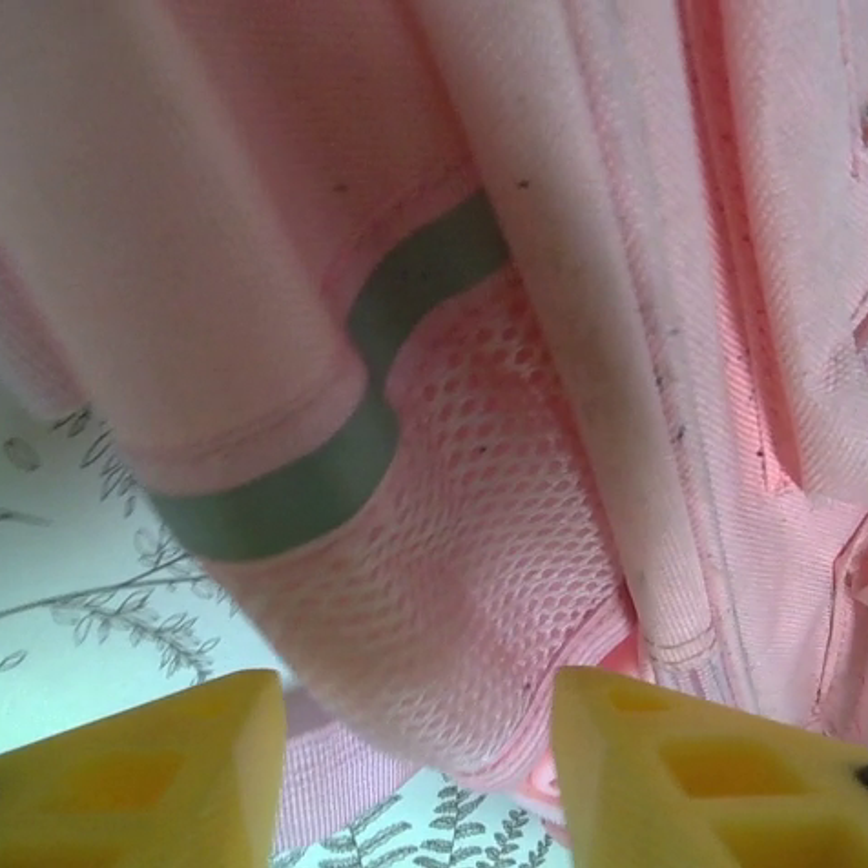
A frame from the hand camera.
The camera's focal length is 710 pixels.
how far till the fingertips are even with the backpack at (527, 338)
29 millimeters
From the wrist cam's point of view, where is the backpack relative to the gripper's aim, horizontally and vertically?
16 millimeters right and 40 millimeters up
